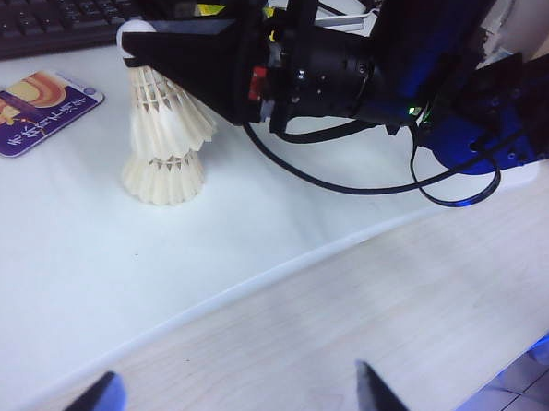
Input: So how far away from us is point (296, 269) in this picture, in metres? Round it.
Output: 0.34 metres
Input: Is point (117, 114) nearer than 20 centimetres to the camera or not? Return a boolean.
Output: false
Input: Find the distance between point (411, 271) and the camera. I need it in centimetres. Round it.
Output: 43 centimetres
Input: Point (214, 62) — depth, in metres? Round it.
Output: 0.25 metres
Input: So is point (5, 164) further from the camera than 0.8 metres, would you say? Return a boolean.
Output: false
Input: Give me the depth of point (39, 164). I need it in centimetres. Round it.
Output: 35 centimetres
